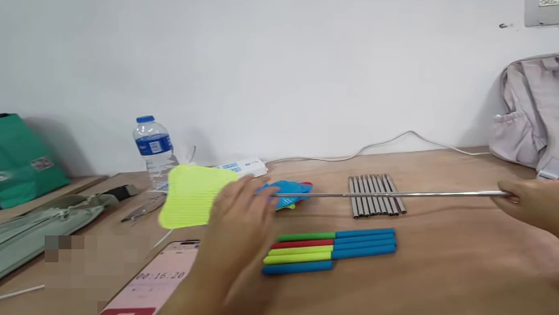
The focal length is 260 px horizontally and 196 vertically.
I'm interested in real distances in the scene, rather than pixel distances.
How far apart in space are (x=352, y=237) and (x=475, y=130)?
0.525 metres

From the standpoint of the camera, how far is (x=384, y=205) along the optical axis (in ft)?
1.620

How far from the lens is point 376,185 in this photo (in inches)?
22.17

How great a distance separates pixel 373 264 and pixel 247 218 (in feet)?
0.641

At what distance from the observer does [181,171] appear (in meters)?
0.440

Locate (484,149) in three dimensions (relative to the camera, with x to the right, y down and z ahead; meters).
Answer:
(0.551, -0.009, 0.607)

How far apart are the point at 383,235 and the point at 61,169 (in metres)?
0.939

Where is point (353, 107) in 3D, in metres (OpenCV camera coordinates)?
(0.192, -0.170, 0.664)

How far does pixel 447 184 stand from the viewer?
511 millimetres

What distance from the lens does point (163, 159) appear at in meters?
0.762

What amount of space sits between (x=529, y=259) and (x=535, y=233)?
0.196ft

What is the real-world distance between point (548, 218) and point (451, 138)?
17.18 inches

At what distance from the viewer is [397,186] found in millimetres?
546

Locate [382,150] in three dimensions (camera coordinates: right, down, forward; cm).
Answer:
(29.0, -1.9, 71.8)

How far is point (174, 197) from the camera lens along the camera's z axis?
1.463 ft

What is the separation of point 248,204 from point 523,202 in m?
0.343

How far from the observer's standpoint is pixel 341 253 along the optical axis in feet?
1.361

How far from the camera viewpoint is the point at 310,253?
16.91 inches
